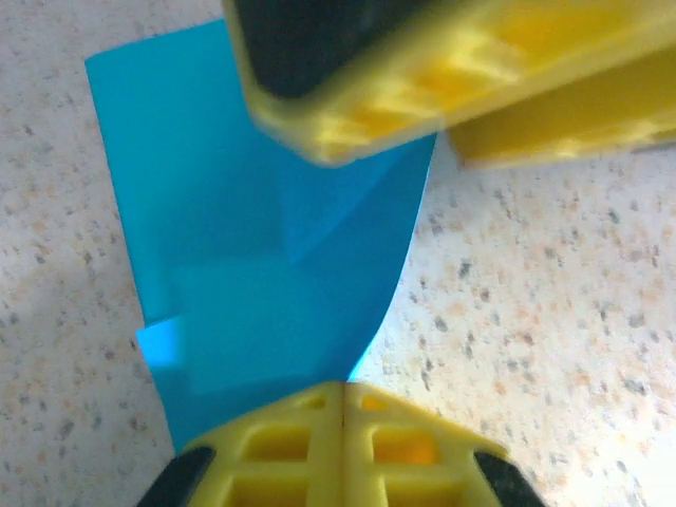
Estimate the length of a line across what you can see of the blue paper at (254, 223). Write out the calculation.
Real span ≈ 9.1 cm
Opposite edges: (128, 248), (421, 192)
Span in pixels = sqrt((421 - 128)^2 + (248 - 192)^2) = 298 px
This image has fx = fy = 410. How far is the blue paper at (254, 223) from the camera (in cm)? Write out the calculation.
Depth = focal length * real span / span in pixels = 410 * 9.1 / 298 = 12.5 cm
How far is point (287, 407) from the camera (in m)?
0.077
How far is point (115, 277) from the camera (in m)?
0.123
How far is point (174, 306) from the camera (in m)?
0.117
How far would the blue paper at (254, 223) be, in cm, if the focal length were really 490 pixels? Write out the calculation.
Depth = focal length * real span / span in pixels = 490 * 9.1 / 298 = 15.0 cm
